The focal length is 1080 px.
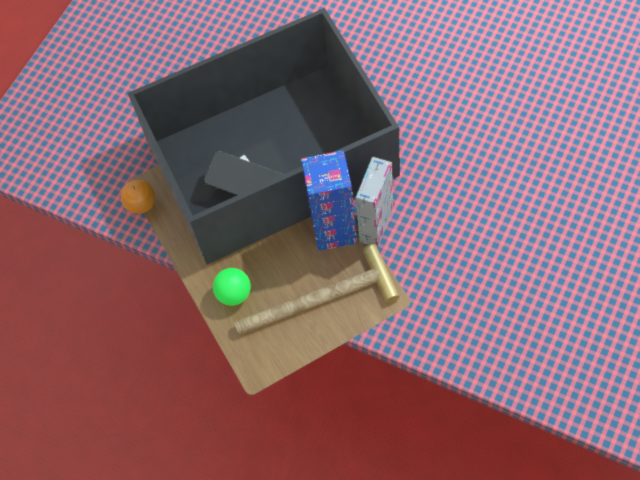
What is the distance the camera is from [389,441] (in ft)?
8.539

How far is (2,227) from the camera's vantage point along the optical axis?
9.685 feet

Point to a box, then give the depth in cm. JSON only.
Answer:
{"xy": [330, 200], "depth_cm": 181.2}

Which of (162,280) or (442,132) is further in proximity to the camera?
(162,280)

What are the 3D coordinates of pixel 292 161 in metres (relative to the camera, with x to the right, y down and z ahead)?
(-0.053, -0.150, 2.059)

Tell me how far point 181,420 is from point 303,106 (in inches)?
37.47

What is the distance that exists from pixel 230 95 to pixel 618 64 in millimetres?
762

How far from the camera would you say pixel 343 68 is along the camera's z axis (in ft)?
6.694

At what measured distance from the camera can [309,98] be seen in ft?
6.959

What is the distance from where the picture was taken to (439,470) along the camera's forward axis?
256.2 centimetres

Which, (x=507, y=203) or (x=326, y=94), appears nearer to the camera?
(x=507, y=203)

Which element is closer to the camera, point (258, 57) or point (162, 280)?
point (258, 57)

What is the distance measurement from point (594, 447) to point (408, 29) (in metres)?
0.913

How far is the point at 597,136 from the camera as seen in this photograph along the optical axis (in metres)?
2.038

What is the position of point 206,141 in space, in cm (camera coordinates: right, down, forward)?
(-22.1, -19.2, 209.4)

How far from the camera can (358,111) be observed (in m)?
2.080

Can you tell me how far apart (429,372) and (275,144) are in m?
0.545

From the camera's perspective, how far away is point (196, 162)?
2.074 metres
